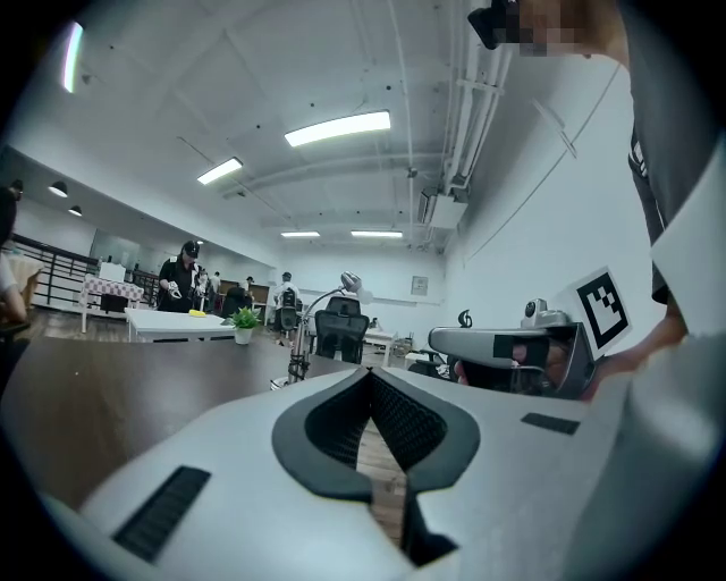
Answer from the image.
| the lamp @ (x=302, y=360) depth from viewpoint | 0.5 m |
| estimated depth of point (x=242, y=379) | 0.5 m |
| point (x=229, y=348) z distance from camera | 0.7 m |
